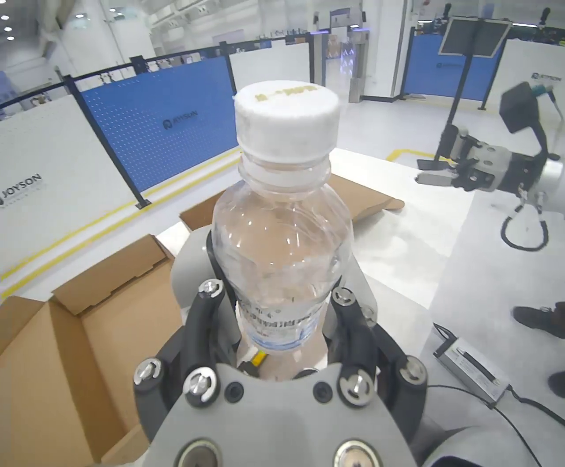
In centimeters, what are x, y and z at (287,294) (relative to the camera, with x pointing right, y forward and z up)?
(0.4, 9.0, -2.2)

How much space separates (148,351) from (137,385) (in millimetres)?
358

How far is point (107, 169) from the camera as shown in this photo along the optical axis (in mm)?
1882

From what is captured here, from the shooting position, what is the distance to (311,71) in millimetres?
2984

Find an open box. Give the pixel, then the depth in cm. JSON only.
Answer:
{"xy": [66, 354], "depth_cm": 30.2}

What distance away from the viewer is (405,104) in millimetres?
3529

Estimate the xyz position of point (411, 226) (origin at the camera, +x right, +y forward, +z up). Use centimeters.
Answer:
(32.0, 50.0, 4.0)

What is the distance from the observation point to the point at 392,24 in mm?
2929

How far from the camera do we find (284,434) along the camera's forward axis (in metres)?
0.05

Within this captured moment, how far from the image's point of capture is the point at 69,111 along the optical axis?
4.969 ft

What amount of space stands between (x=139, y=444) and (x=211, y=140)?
277.5 centimetres

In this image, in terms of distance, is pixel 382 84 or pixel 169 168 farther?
pixel 382 84

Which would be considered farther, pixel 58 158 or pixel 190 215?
pixel 58 158

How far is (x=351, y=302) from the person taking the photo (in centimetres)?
8.9

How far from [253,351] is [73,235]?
98.75 inches

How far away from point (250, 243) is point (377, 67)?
482.0 centimetres

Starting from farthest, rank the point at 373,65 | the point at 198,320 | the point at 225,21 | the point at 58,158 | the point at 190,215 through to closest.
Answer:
1. the point at 373,65
2. the point at 225,21
3. the point at 58,158
4. the point at 190,215
5. the point at 198,320

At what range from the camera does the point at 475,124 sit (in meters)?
2.56
